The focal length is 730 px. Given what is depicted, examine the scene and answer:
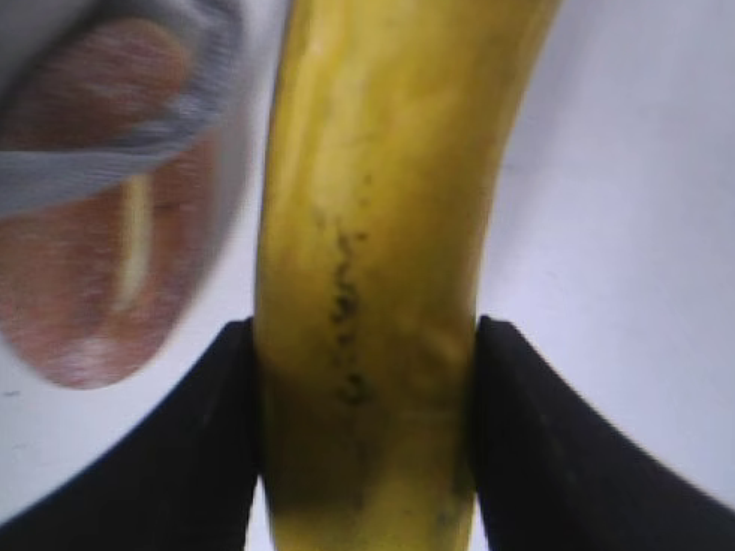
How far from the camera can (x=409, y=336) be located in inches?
3.96

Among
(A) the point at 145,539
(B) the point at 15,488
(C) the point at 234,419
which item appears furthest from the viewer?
(B) the point at 15,488

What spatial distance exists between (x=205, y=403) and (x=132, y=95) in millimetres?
139

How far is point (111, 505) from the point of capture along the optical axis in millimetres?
73

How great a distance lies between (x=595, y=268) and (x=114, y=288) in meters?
0.152

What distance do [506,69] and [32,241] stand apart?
0.505 ft

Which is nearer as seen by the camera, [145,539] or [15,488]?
[145,539]

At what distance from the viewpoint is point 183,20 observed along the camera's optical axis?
0.239m

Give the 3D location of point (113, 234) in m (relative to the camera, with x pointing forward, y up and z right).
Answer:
(0.202, 0.011, -0.069)

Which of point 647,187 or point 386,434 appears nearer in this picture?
point 386,434

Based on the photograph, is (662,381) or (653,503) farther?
(662,381)

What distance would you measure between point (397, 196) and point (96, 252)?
0.438 feet

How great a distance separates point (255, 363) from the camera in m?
0.108

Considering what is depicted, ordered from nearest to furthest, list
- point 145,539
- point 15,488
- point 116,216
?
point 145,539, point 116,216, point 15,488

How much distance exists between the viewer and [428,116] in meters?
0.089

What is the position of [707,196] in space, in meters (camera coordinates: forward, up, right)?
(0.237, 0.026, 0.110)

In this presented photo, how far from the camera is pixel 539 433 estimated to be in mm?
86

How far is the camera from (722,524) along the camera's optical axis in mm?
68

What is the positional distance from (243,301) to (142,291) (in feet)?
0.184

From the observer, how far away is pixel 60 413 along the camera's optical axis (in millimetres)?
284

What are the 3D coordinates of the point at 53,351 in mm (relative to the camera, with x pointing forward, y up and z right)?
(219, -22, -92)

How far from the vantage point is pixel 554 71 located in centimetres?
23.4

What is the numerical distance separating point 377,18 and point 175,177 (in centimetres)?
13.3
